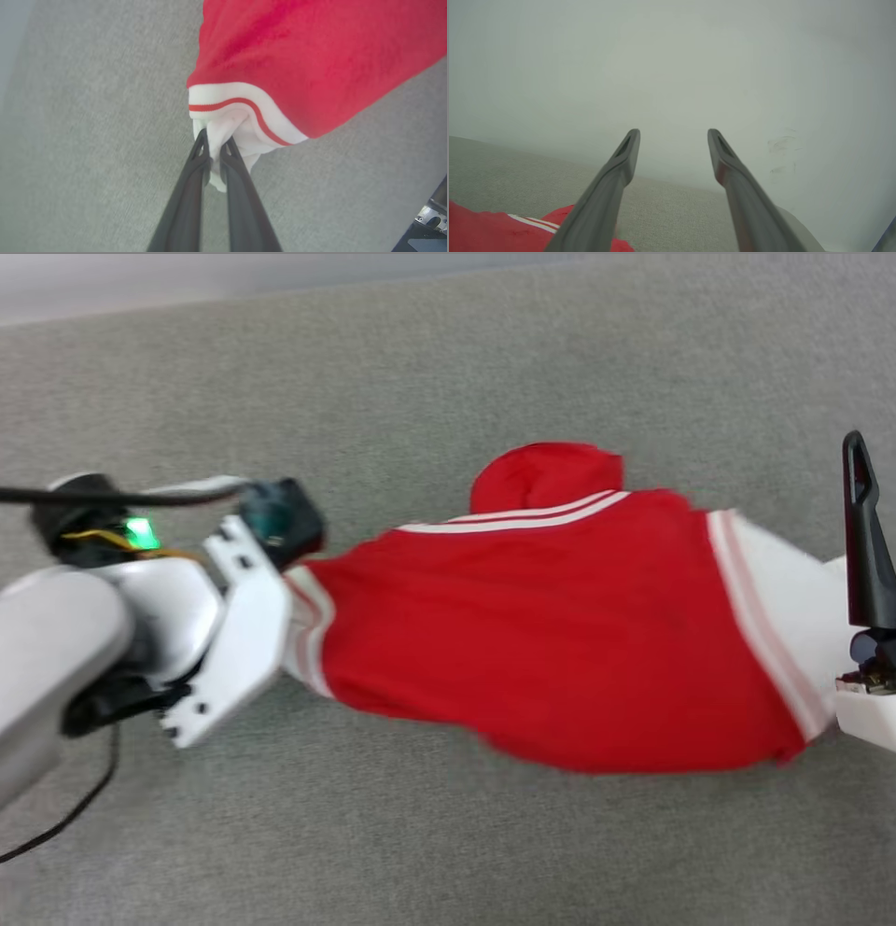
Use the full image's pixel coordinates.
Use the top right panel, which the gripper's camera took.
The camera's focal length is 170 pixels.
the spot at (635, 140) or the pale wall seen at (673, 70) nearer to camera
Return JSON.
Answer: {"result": "spot at (635, 140)"}
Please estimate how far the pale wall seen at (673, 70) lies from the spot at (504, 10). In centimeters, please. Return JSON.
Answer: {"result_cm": 59}
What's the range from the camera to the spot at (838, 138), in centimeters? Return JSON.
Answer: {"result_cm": 52}
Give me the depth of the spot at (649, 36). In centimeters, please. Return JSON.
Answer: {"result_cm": 50}
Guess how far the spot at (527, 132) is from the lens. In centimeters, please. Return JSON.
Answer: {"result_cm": 62}
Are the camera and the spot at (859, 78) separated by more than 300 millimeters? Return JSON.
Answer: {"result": true}
